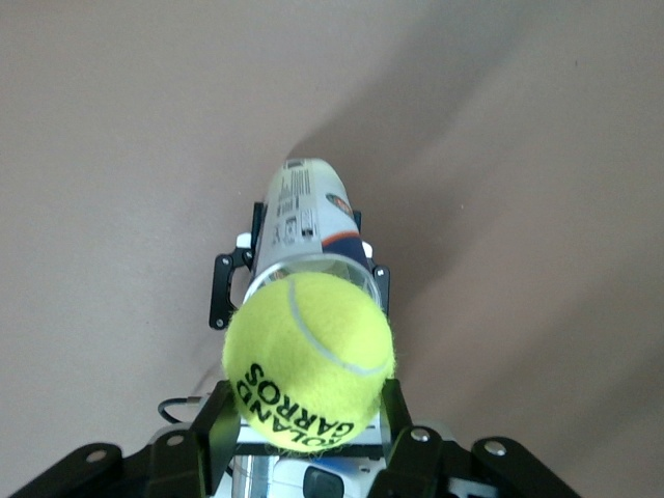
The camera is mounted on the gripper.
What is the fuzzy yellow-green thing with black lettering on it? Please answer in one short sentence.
It is a tennis ball.
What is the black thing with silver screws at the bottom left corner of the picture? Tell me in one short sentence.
It is part of the robot's gripper.
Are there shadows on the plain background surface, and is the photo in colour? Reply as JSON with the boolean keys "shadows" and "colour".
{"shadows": true, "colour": true}
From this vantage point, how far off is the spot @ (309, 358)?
0.13 m or so.
